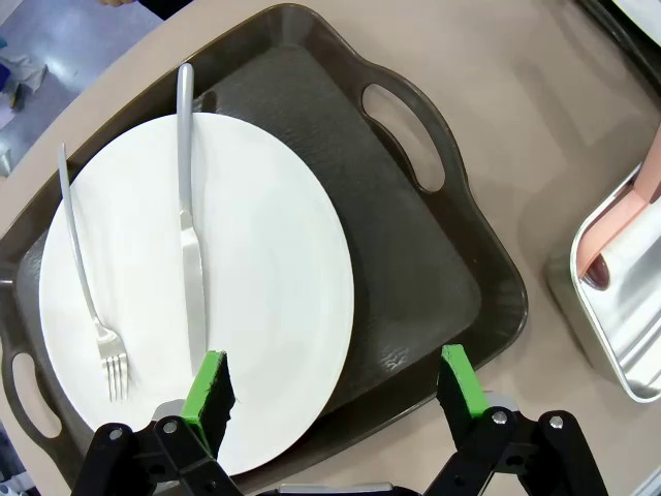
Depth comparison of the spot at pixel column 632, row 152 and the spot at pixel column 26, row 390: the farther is the spot at pixel column 26, row 390.
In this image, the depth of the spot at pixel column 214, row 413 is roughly 11 cm.
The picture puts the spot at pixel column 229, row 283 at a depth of 23 cm.
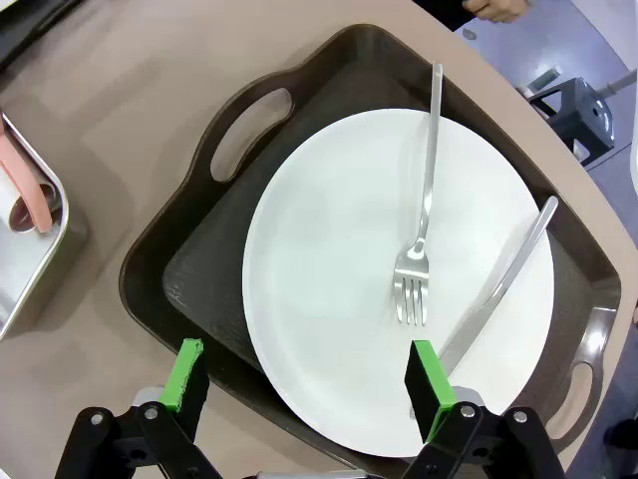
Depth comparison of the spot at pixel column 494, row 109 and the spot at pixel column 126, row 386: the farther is the spot at pixel column 494, row 109.
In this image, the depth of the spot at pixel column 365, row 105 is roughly 27 cm.
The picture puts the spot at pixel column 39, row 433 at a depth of 19 cm.
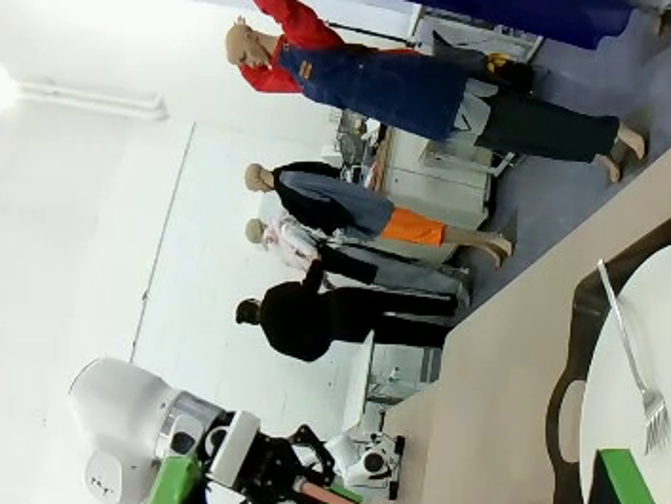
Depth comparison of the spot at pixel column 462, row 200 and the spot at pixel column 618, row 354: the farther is the spot at pixel column 462, row 200.
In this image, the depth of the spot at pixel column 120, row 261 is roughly 491 cm.
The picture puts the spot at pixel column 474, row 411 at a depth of 106 cm.
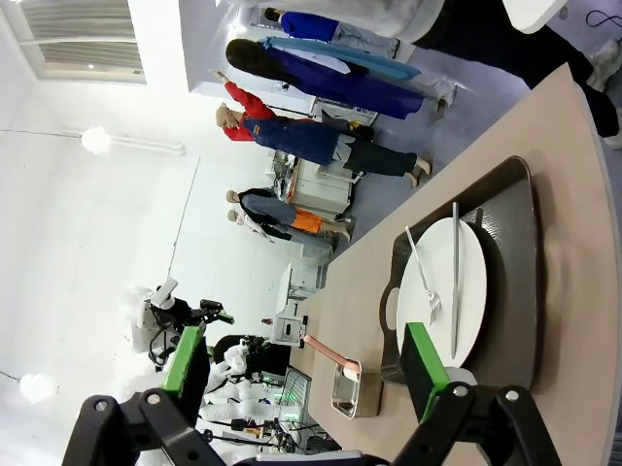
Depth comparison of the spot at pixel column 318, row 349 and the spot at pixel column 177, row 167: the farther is the spot at pixel column 177, row 167.
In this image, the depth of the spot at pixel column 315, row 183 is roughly 406 cm.
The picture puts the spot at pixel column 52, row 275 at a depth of 395 cm.
